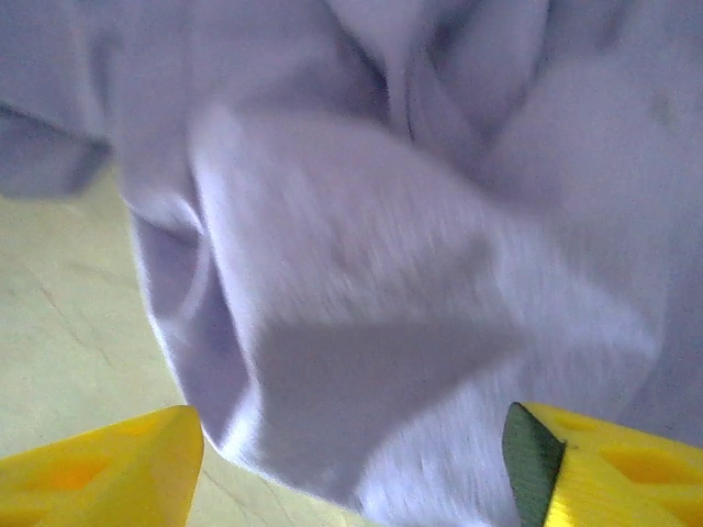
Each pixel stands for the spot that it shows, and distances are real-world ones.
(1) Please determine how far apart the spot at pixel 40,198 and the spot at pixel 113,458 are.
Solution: The spot at pixel 40,198 and the spot at pixel 113,458 are 21.5cm apart.
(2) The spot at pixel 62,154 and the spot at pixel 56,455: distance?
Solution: As the crow flies, the spot at pixel 62,154 to the spot at pixel 56,455 is 21.0cm.
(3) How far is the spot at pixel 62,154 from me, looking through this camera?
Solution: The spot at pixel 62,154 is at a depth of 22.9cm.
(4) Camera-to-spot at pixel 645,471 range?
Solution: Judging by eye, the spot at pixel 645,471 is 7.1cm from the camera.
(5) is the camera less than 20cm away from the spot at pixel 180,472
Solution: yep
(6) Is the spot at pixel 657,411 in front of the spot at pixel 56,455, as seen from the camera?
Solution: nope
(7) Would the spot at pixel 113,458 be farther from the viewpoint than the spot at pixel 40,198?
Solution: nope
